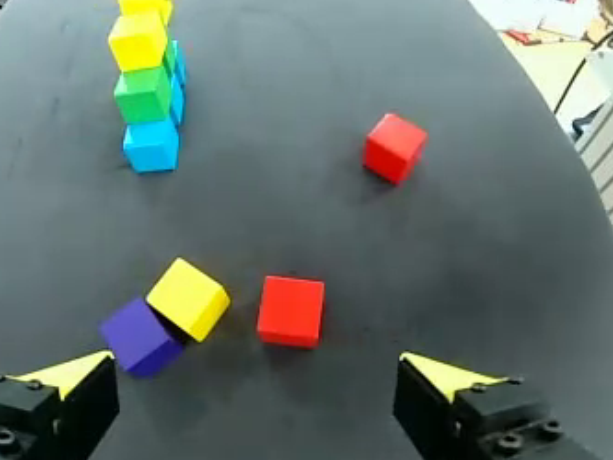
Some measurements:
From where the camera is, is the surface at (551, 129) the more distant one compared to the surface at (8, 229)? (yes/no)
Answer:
yes
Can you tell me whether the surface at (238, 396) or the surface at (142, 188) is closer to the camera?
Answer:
surface at (238, 396)
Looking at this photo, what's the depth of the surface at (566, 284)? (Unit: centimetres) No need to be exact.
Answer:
23
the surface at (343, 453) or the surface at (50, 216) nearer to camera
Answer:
surface at (343, 453)
